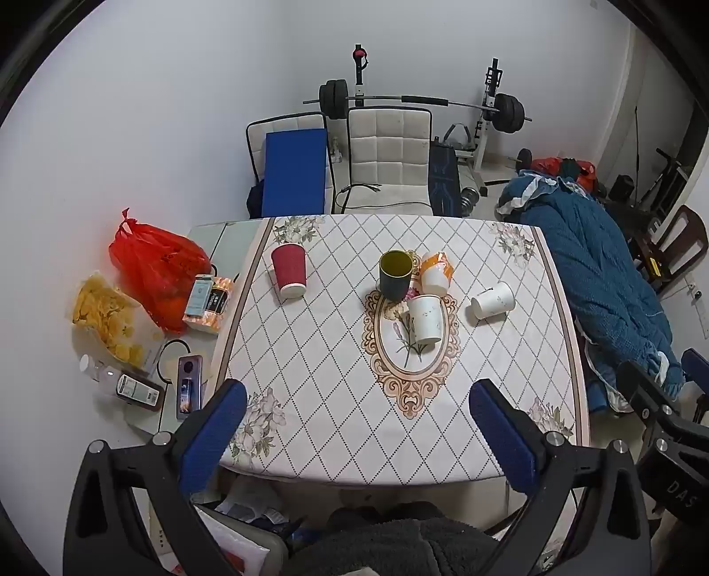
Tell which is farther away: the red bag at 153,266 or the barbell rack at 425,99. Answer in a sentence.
Comparing the barbell rack at 425,99 and the red bag at 153,266, the more distant object is the barbell rack.

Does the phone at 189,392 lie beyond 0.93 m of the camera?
No

